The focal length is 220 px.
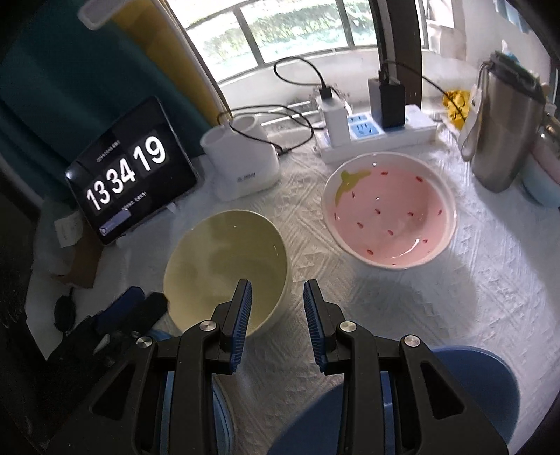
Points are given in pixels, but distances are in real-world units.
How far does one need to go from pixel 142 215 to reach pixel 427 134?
18.34 inches

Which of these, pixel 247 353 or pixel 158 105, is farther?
pixel 158 105

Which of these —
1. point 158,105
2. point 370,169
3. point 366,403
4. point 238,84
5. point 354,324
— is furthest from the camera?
point 238,84

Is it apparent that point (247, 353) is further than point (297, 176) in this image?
No

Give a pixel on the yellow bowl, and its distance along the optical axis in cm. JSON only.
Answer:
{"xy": [228, 270], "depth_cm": 22.7}

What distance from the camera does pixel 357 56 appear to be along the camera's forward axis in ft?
3.770

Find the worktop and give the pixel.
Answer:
(473, 287)

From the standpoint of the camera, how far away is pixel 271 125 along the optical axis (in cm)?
32.8

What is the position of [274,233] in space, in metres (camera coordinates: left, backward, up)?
(0.002, -0.172, -0.004)

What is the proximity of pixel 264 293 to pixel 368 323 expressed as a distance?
0.345 feet

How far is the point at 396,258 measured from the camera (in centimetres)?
17.8

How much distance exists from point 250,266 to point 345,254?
0.099 meters

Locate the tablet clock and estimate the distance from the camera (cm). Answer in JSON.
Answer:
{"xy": [130, 175], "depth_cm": 28.8}

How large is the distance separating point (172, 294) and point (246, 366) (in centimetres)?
9.8

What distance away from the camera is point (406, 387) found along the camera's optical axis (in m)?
0.046

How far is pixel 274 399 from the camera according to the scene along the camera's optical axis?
0.496ft

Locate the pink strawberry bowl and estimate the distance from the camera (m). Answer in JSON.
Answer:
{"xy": [389, 210], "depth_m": 0.205}

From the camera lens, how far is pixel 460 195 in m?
0.188

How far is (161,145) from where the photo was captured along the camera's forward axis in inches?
11.04

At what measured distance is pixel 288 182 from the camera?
0.281 metres

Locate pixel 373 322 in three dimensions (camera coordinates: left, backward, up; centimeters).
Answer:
(-8.6, -16.4, -8.3)

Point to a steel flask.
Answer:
[501,119]

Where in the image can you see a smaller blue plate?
(469,385)
